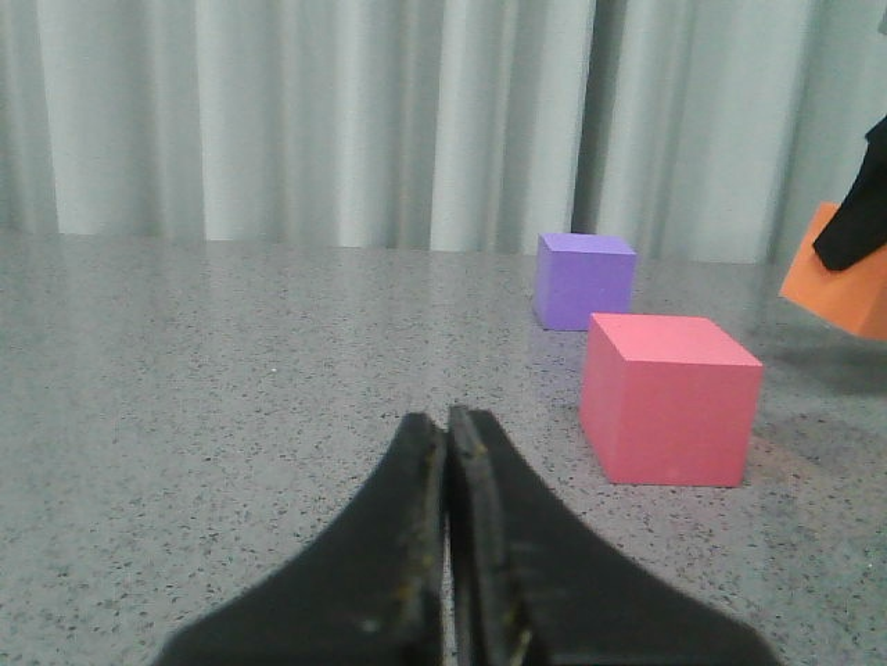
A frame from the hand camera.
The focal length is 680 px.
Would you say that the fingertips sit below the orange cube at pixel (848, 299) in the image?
Yep
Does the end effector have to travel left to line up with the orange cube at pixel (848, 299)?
Nope
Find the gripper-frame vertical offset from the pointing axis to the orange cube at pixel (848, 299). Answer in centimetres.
Down: 6.0 cm
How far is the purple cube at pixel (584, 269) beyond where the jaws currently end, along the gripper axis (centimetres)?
35.7 cm
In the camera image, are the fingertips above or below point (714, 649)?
Above
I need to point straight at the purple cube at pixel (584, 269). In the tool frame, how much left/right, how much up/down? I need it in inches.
Right: 4.1 in / down: 2.8 in
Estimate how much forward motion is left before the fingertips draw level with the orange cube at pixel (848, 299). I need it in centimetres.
26.1 cm
